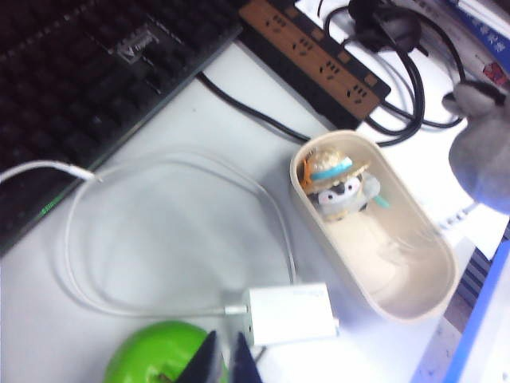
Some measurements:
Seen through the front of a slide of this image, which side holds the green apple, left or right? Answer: left
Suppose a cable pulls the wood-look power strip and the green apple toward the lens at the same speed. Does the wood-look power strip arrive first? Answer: no
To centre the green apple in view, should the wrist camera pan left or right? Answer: left
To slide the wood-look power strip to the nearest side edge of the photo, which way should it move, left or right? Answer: right
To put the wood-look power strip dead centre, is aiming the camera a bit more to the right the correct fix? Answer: yes
